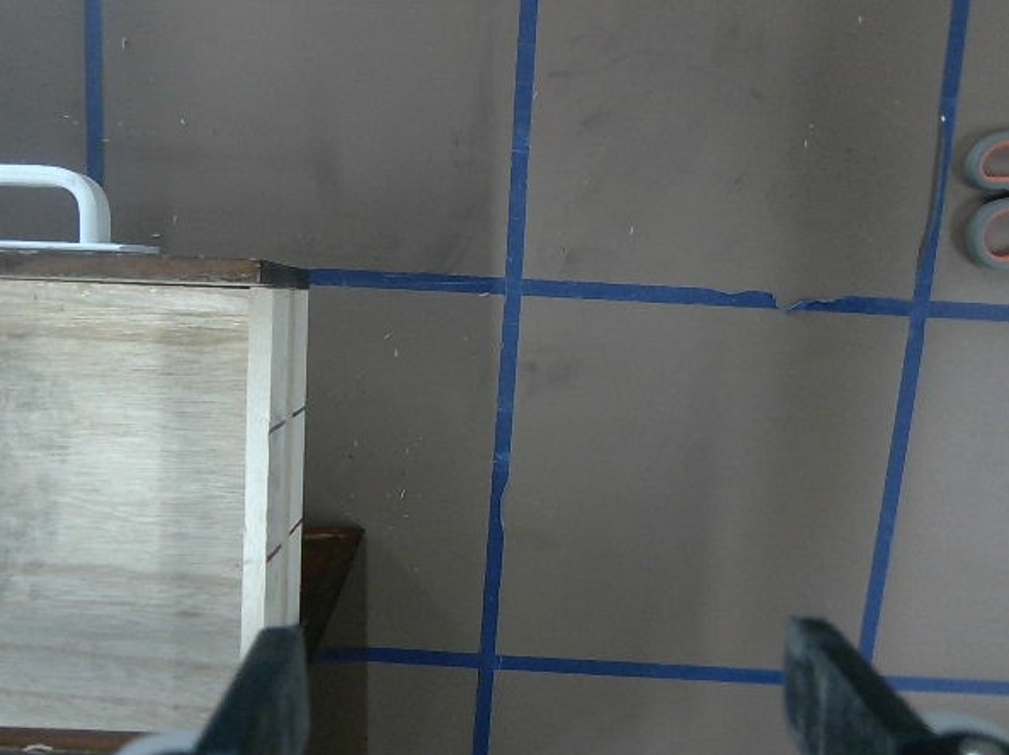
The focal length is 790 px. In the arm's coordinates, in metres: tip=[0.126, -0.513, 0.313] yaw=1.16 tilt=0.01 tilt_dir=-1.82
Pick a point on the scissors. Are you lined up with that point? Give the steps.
Scissors: pixel (984, 167)
Spot straight below the gripper: (508, 397)
Error right in the image ≈ 0.272 m
Error up in the image ≈ 0.127 m
Image right, in the arm's axes = (cos(yaw), sin(yaw)) = (cos(1.16), sin(1.16)) = (0.399, 0.917)
Image up, in the arm's axes = (-sin(yaw), cos(yaw)) = (-0.917, 0.399)
Move = error right × image right + error up × image up = 0.272 × (0.399, 0.917) + 0.127 × (-0.917, 0.399) = (-0.008, 0.300) m
Goal = tip + move = (0.126, -0.513) + (-0.008, 0.300) = (0.118, -0.213) m
Length of the move = √((-0.008)² + 0.300²) = 0.300 m
Lined up (within 0.02 m)? 0.300 ≥ 0.02, so no
